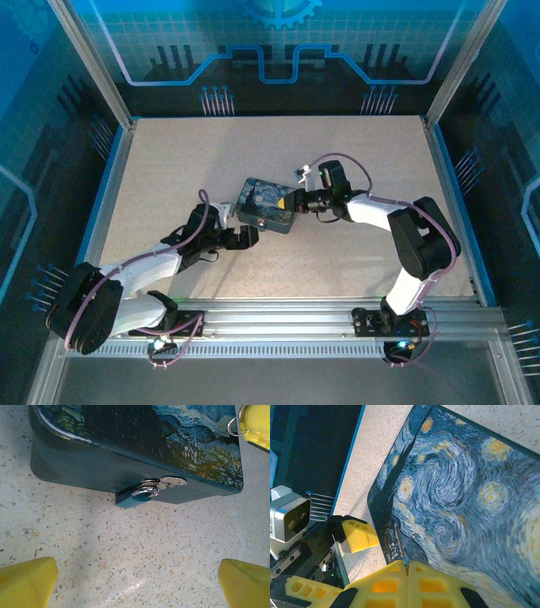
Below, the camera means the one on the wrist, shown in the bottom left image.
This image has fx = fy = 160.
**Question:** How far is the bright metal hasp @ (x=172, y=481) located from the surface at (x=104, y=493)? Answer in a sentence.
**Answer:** The straight-line distance between the bright metal hasp @ (x=172, y=481) and the surface at (x=104, y=493) is 68 mm.

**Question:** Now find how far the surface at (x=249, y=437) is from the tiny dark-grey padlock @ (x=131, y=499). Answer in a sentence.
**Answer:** The distance from the tiny dark-grey padlock @ (x=131, y=499) to the surface at (x=249, y=437) is 109 mm.

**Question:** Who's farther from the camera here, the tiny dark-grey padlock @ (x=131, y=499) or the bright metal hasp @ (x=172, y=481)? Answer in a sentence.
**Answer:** Out of the tiny dark-grey padlock @ (x=131, y=499) and the bright metal hasp @ (x=172, y=481), the one further from the camera is the tiny dark-grey padlock.

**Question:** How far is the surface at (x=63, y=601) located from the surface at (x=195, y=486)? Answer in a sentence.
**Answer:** In the real scene, the surface at (x=63, y=601) and the surface at (x=195, y=486) are separated by 133 mm, point to point.

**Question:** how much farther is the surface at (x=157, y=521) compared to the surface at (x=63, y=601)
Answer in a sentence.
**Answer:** The camera's distance to the surface at (x=157, y=521) is greater than its distance to the surface at (x=63, y=601) by 65 mm.

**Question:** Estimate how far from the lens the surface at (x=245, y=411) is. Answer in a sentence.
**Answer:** In this image, the depth of the surface at (x=245, y=411) is roughly 118 mm.

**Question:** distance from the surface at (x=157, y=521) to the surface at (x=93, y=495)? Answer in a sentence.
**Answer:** The surface at (x=157, y=521) and the surface at (x=93, y=495) sit about 79 mm from each other.

